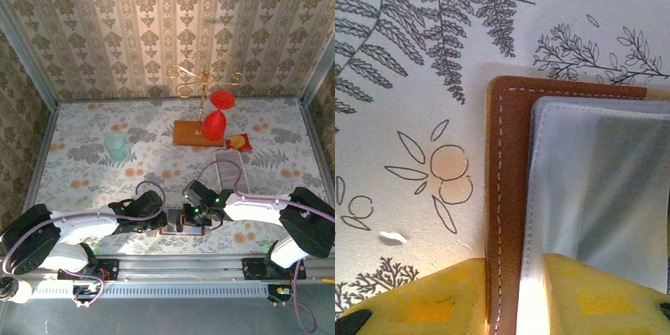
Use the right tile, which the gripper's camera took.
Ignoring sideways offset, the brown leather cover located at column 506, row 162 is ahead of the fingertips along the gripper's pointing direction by 1.3cm.
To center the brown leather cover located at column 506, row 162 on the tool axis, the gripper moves 0.3cm left and 2.9cm up.
